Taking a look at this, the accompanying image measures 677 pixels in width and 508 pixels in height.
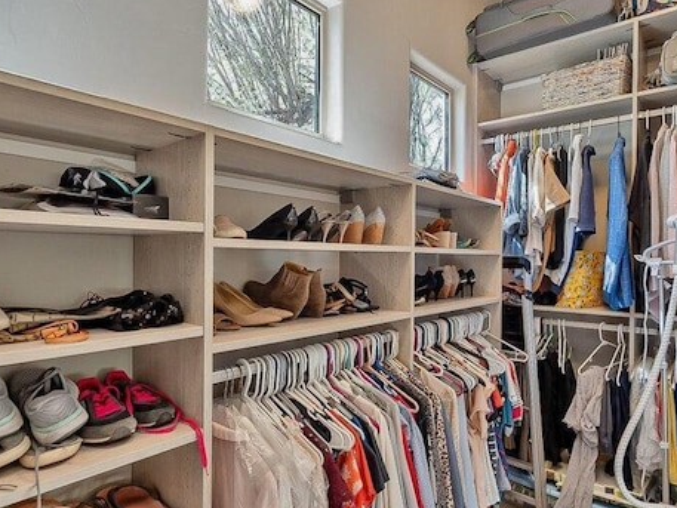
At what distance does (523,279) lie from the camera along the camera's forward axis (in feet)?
7.83

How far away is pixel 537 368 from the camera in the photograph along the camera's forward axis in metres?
2.31

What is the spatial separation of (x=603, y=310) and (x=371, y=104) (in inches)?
63.6

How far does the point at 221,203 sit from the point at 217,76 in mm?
468

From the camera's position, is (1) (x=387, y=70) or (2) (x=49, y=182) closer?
(2) (x=49, y=182)

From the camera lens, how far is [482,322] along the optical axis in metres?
2.21

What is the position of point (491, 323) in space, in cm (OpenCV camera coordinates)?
(83, 38, 228)

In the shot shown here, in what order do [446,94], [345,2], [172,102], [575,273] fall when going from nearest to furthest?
[172,102] < [345,2] < [575,273] < [446,94]

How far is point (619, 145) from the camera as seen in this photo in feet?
6.88

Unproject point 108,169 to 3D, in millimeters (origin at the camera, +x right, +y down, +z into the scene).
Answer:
(-551, -205, 1146)

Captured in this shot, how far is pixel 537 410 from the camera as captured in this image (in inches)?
87.4

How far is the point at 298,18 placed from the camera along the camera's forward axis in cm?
188

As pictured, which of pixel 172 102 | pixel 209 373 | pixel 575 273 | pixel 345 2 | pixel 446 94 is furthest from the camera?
pixel 446 94

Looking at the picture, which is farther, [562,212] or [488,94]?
[488,94]

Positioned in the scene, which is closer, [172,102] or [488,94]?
[172,102]

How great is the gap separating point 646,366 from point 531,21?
77.7 inches

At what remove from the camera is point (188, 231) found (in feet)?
3.57

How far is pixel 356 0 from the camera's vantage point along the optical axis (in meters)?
1.94

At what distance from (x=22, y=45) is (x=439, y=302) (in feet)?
5.43

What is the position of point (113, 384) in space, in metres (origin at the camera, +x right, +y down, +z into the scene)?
(-0.58, 0.34, 1.23)

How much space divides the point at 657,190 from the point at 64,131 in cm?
236

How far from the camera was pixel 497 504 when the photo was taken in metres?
2.07

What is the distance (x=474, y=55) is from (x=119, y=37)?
6.98 ft
